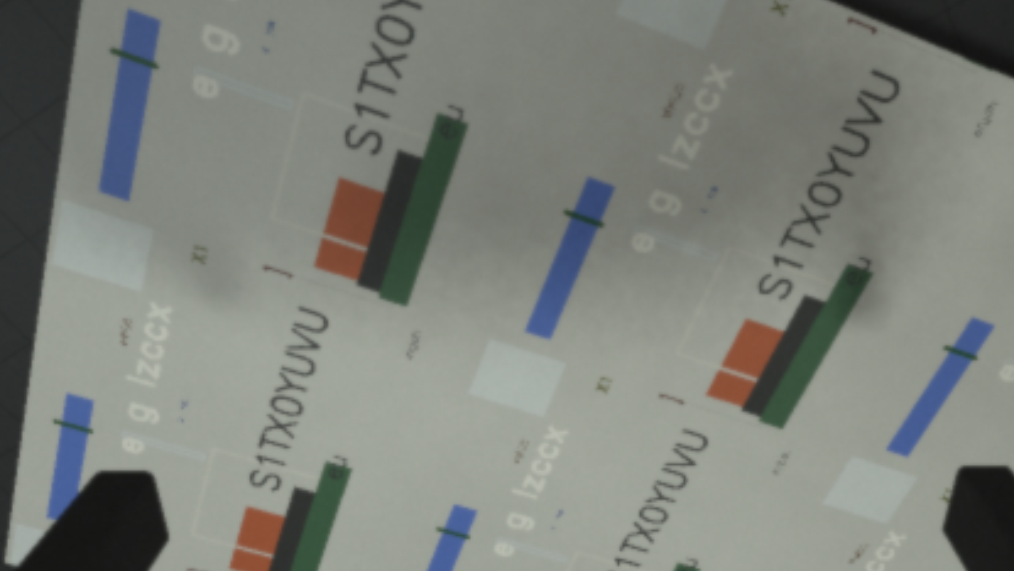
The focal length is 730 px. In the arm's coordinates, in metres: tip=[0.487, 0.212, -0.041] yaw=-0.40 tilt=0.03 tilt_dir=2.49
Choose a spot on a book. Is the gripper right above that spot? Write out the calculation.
Book: pixel (625, 295)
Where the gripper would land: (575, 332)
Offset right in the picture ≈ 0.009 m
Offset up in the picture ≈ 0.008 m
Picture right, in the arm's axes = (cos(yaw), sin(yaw)) = (cos(-0.40), sin(-0.40)) = (0.921, -0.389)
Picture up, in the arm's axes = (-sin(yaw), cos(yaw)) = (0.389, 0.921)
Move = offset right × picture right + offset up × picture up = 0.009 × (0.921, -0.389) + 0.008 × (0.389, 0.921) = (0.011, 0.004) m
Goal = tip + move = (0.487, 0.212) + (0.011, 0.004) = (0.498, 0.216) m
Length of the move = √(0.011² + 0.004²) = 0.012 m
Lined up (within 0.02 m)? 0.012 < 0.02, so yes
